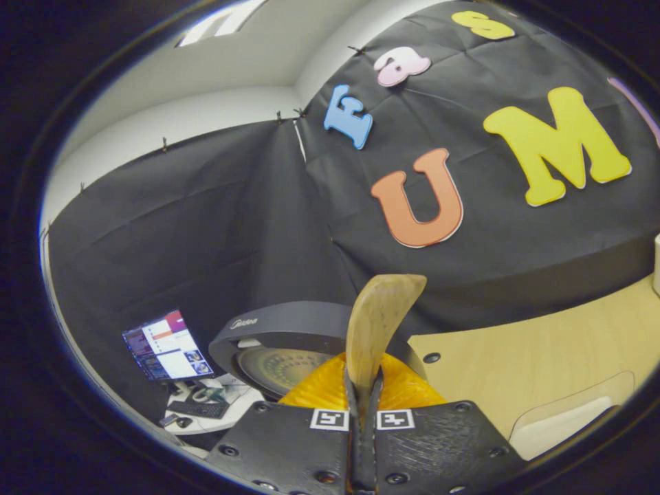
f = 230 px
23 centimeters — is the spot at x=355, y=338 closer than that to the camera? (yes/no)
yes
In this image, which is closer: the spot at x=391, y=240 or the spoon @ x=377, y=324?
spoon @ x=377, y=324
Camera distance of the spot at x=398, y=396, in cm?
7.5
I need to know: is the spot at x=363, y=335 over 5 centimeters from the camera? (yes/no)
yes
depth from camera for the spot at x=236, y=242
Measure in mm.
964
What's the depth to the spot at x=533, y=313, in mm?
439
